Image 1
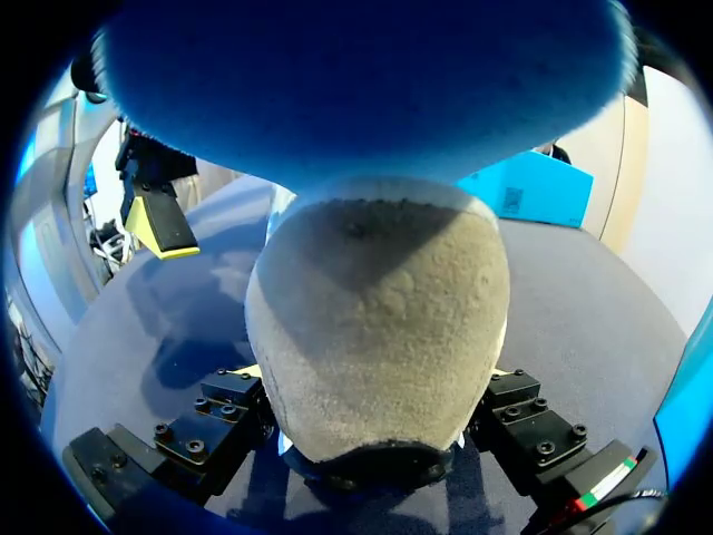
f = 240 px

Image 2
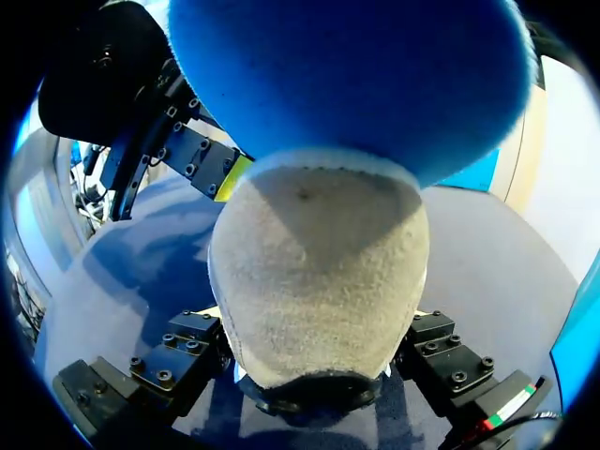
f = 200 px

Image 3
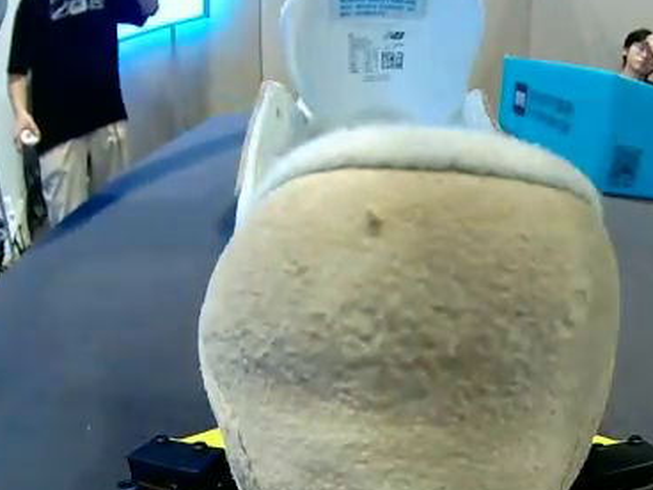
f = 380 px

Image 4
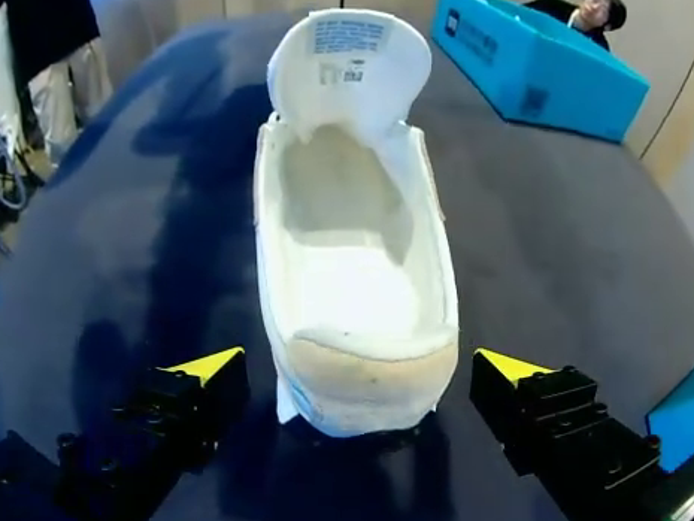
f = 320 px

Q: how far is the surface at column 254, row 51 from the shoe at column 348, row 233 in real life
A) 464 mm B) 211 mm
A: A
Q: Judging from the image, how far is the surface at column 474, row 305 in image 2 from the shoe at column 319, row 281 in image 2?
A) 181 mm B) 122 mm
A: A
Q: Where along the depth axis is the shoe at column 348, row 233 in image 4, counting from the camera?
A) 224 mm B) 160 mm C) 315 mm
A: A
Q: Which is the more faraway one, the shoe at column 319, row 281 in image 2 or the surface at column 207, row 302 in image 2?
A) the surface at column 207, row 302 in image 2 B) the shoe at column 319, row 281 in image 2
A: A
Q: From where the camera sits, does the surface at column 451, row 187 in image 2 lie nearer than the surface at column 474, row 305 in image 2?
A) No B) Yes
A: A
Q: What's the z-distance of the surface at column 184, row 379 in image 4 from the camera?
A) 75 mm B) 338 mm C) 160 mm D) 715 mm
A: A
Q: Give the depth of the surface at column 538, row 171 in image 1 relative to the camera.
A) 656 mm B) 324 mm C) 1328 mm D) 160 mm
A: B
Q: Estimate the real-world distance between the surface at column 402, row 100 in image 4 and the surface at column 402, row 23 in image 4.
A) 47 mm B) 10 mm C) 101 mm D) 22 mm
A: A
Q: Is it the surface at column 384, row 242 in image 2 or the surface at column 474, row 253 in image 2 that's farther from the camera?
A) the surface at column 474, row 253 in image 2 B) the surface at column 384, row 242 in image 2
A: A
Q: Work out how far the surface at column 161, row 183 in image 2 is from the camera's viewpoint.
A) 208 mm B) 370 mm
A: B
